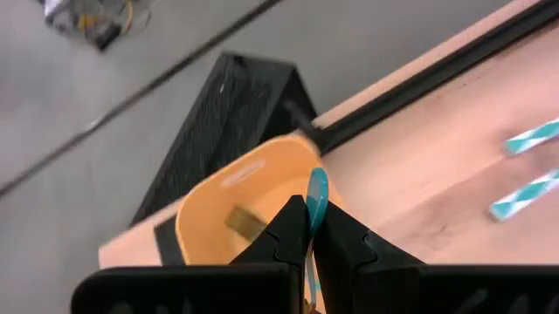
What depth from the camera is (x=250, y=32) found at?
156.5 cm

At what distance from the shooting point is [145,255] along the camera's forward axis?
0.347m

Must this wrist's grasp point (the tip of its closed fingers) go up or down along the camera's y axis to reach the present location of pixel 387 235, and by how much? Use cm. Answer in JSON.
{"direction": "down", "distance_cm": 5.3}

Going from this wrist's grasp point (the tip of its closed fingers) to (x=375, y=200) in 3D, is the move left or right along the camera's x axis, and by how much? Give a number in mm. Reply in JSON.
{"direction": "right", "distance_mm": 83}

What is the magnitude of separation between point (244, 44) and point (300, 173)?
143.5 centimetres

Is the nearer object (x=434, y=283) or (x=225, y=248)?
(x=434, y=283)

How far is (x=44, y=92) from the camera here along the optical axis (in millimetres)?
2057

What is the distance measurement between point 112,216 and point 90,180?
0.307m

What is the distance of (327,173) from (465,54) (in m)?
0.186

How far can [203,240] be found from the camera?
0.269 metres

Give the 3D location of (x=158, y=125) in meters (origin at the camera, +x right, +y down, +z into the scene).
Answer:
(-0.682, -0.190, 1.553)

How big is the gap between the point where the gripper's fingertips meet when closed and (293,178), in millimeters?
190

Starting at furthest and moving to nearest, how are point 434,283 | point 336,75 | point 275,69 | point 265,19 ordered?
point 265,19
point 336,75
point 275,69
point 434,283

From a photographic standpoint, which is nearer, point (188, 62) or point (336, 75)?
point (336, 75)

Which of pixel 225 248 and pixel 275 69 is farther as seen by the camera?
pixel 275 69

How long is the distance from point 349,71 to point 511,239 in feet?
3.707

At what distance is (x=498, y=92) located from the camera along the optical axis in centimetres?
27.9

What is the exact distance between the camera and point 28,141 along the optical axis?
192.6 centimetres

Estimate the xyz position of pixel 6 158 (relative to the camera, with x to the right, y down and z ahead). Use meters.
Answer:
(-1.923, -0.009, 1.954)

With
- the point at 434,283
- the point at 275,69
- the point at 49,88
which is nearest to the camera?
the point at 434,283

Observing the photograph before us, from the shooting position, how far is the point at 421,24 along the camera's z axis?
4.011ft

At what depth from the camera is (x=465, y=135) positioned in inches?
10.85

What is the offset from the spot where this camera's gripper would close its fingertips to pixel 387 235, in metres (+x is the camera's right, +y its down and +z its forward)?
(0.090, 0.054, 0.160)

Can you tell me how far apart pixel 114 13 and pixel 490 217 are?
8.221ft

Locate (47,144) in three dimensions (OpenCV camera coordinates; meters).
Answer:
(-1.549, -0.101, 1.846)

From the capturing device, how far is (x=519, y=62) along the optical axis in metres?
0.281

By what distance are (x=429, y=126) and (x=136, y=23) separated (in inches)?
87.53
